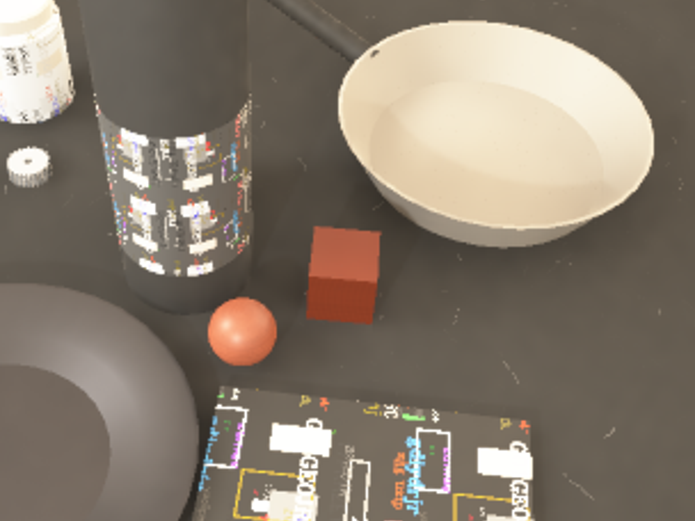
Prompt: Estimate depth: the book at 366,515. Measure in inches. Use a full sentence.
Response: The distance from the camera to the book at 366,515 is 21.1 in.

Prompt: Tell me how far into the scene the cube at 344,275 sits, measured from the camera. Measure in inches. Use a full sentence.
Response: The depth of the cube at 344,275 is 24.0 in.

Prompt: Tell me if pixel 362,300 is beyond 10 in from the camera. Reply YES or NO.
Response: YES.

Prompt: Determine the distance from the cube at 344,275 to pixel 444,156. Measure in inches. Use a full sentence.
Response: From the cube at 344,275 to pixel 444,156 it is 7.3 in.

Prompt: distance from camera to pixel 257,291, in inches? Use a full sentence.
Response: The camera sees pixel 257,291 at a depth of 25.7 in.

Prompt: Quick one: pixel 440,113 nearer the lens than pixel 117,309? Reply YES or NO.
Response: NO.

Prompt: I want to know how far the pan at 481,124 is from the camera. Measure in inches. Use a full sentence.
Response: The pan at 481,124 is at a depth of 30.6 in.

